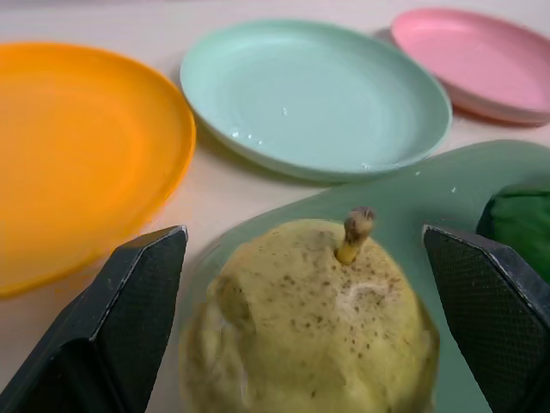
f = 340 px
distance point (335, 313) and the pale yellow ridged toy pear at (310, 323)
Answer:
6 millimetres
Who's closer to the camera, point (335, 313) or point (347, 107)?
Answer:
Point (335, 313)
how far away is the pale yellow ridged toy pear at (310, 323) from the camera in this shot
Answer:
75 millimetres
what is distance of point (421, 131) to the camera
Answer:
246 millimetres
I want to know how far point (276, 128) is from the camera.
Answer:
237 millimetres
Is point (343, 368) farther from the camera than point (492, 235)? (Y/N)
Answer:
N
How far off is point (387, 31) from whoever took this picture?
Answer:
377 millimetres
